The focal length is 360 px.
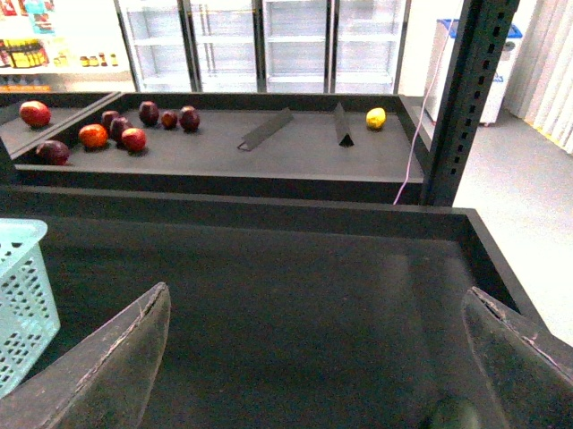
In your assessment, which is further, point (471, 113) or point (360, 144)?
point (360, 144)

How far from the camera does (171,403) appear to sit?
47.5cm

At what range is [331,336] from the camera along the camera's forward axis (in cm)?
56.9

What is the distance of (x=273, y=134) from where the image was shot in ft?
4.32

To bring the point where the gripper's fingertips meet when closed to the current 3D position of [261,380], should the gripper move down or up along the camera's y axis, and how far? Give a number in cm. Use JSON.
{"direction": "down", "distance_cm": 20.8}

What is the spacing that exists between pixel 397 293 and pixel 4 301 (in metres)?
0.59

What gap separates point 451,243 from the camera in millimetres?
767

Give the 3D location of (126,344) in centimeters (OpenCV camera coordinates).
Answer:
(-3.4, 2.7, 7.5)

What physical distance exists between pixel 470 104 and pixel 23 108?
5.269 feet

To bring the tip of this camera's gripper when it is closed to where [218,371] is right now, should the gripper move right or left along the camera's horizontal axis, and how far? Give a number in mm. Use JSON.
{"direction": "left", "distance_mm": 108}

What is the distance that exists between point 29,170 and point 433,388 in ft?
3.57

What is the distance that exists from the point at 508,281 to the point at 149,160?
3.358ft

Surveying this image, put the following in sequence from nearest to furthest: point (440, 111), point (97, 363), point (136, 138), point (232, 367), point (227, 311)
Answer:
point (97, 363) → point (232, 367) → point (227, 311) → point (440, 111) → point (136, 138)

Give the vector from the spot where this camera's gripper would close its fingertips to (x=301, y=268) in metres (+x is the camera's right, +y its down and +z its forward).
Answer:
(0.020, 0.076, 0.601)

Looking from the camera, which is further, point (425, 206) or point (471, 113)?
point (425, 206)

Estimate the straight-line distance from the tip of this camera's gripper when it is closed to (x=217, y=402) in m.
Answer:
0.45

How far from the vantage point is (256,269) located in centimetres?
69.8

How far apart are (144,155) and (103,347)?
120.4 centimetres

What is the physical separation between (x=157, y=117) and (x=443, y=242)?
1.21 m

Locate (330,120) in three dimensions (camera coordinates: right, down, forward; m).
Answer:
(0.179, -0.403, 1.454)

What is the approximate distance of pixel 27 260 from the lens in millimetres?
457

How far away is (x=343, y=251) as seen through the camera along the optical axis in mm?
746

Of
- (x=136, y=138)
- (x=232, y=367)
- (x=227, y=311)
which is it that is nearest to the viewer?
(x=232, y=367)

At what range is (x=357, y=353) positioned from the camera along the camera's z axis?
543 mm

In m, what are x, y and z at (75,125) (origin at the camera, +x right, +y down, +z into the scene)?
(-0.782, -0.345, 1.308)

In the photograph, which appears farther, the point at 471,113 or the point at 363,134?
the point at 363,134

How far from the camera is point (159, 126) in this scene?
1398 millimetres
